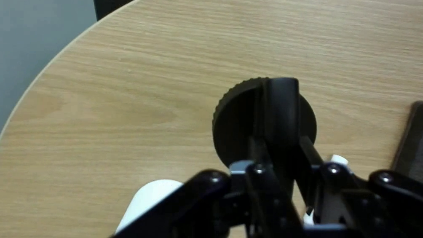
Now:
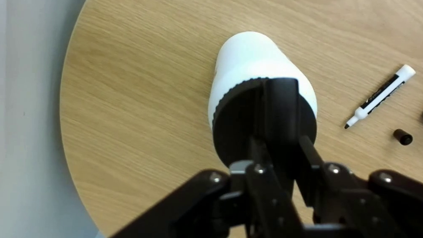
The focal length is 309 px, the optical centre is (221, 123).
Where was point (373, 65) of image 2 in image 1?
hidden
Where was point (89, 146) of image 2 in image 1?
out of view
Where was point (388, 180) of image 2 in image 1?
on the gripper
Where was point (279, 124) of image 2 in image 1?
moved
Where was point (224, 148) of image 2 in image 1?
moved
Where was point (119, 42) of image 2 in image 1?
[29, 234]
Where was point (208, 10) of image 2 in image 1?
[101, 176]
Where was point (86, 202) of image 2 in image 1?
out of view
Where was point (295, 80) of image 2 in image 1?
moved
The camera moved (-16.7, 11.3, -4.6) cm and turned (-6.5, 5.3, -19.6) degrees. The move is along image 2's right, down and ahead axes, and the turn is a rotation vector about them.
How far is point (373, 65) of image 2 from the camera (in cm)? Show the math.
In image 1: hidden, so can't triangulate
Estimated depth ≈ 43.1 cm
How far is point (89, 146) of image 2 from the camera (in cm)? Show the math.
In image 1: out of view, so can't triangulate
Estimated depth ≈ 48.9 cm
